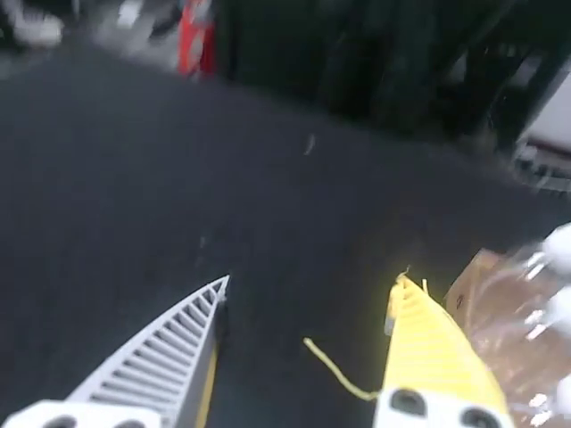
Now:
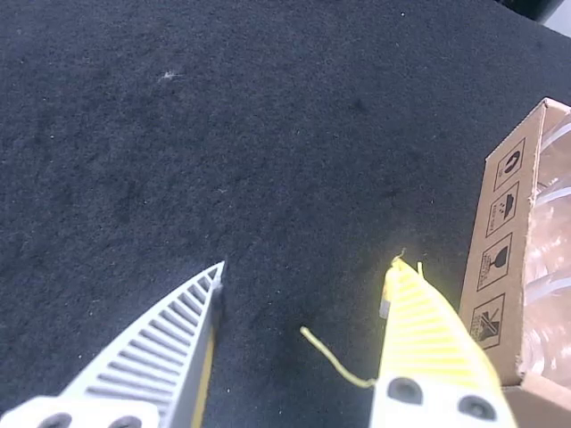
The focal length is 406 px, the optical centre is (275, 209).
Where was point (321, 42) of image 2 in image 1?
[320, 190]
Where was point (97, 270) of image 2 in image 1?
hidden
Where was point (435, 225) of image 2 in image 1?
hidden
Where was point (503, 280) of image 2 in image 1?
hidden
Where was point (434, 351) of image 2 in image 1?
on the gripper
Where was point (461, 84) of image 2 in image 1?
[432, 216]
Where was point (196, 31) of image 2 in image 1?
[226, 190]
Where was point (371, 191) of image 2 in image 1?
[362, 314]
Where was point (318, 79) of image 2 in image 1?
[318, 222]
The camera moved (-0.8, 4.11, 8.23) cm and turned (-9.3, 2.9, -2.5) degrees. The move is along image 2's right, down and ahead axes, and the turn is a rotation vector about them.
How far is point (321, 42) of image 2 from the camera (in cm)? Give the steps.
In image 1: (320, 190)
Lens distortion: small
Corrected for the turn = (320, 190) rotated by (9.3, -2.9, 2.5) degrees = (302, 125)
Disparity in y = 125 - 42 = 83 px
Pixels from centre = 125 - 209 = -84 px
Depth = (focal length * move down - pixels from centre * move ahead) / disparity = (406 * 4.11 - (-84) * 8.23) / 83 = (1668.66 - (-691.32)) / 83 = 2359.98 / 83 = 28.4 cm
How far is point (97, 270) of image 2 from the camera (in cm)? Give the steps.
In image 1: hidden, so can't triangulate
Depth by eye ~ 18.6 cm
